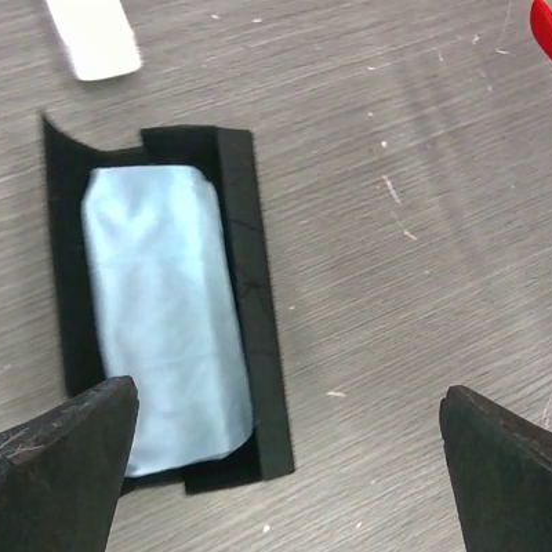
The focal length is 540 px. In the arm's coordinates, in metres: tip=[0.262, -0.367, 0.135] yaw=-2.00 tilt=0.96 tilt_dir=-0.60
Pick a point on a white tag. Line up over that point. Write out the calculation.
White tag: at (94, 31)
Where the gripper would land: (230, 381)
Gap right in the image: about -0.065 m
Gap up in the image: about 0.153 m
Image right, in the arm's axes = (cos(yaw), sin(yaw)) = (cos(-2.00), sin(-2.00)) = (-0.416, -0.909)
Image up, in the arm's axes = (-sin(yaw), cos(yaw)) = (0.909, -0.416)
Move = gap right * image right + gap up * image up = -0.065 * (-0.416, -0.909) + 0.153 * (0.909, -0.416) = (0.166, -0.005) m
Target = tip + move = (0.262, -0.367) + (0.166, -0.005) = (0.428, -0.372) m
Length of the move = sqrt(0.166^2 + (-0.005)^2) = 0.166 m
Already lined up (within 0.02 m)? 0.166 >= 0.02, so no
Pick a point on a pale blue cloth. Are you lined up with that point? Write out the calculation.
Pale blue cloth: at (167, 327)
Where the gripper would land: (230, 381)
Gap right in the image: about -0.031 m
Gap up in the image: about 0.024 m
Image right, in the arm's axes = (cos(yaw), sin(yaw)) = (cos(-2.00), sin(-2.00)) = (-0.416, -0.909)
Image up, in the arm's axes = (-sin(yaw), cos(yaw)) = (0.909, -0.416)
Move = gap right * image right + gap up * image up = -0.031 * (-0.416, -0.909) + 0.024 * (0.909, -0.416) = (0.035, 0.018) m
Target = tip + move = (0.262, -0.367) + (0.035, 0.018) = (0.297, -0.349) m
Length of the move = sqrt(0.035^2 + 0.018^2) = 0.039 m
Lined up (within 0.02 m)? 0.039 >= 0.02, so no
